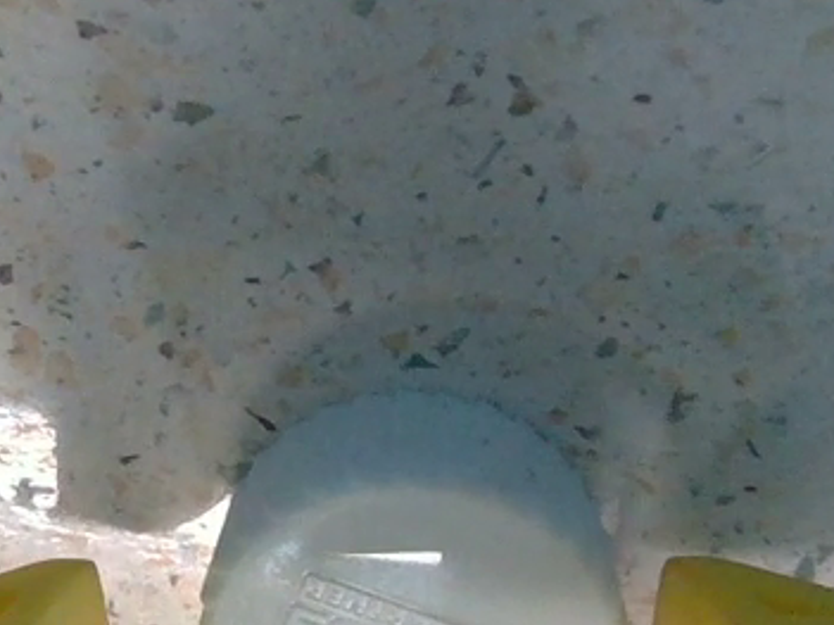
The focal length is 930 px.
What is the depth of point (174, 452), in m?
0.100
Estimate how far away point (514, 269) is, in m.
0.091
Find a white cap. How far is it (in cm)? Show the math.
Position in the image: (417, 623)
Opposite edges: (205, 602), (618, 602)
Apparent span = 618 − 205 = 413 px
Actual span ≈ 3.9 cm
Depth = focal length × actual span / apparent span = 930 × 3.9 / 413 = 8.8 cm
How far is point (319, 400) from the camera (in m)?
0.097
